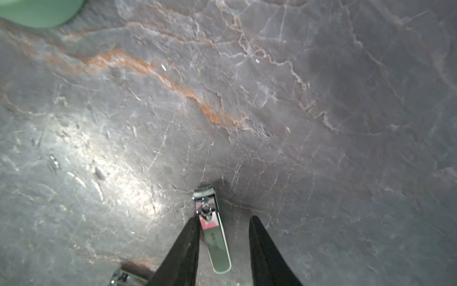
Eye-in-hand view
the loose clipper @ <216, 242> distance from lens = 101 millimeters.
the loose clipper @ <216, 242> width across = 13 millimeters.
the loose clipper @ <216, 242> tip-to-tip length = 56 millimeters.
